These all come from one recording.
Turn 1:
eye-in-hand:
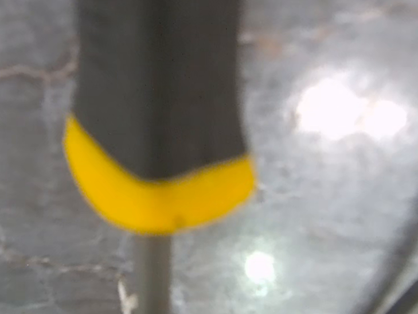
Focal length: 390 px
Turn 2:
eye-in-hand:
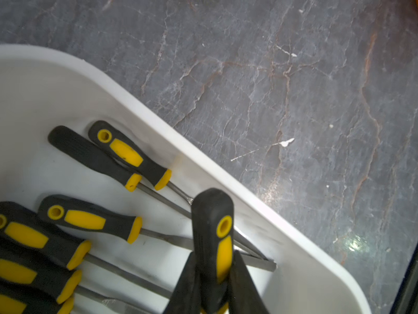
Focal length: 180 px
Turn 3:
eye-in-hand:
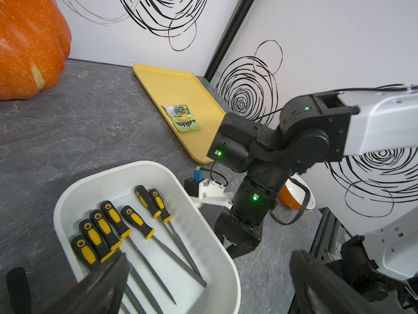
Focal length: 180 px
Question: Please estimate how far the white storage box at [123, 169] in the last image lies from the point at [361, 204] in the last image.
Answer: 73.8 centimeters

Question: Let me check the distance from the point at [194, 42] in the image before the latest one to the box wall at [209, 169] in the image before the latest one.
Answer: 12.8 centimeters

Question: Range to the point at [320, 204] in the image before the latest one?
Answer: 17.0 centimeters

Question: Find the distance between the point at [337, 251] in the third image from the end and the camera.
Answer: 7.1 centimeters

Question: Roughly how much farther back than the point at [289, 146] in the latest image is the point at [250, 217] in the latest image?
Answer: 5.7 centimeters

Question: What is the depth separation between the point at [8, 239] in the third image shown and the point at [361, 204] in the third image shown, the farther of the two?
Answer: 38.7 centimeters

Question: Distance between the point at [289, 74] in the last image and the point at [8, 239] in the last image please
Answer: 79.5 centimeters

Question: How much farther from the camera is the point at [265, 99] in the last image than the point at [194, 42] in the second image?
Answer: 56.9 centimeters

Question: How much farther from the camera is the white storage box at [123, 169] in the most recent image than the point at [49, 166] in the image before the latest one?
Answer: 14.2 centimeters

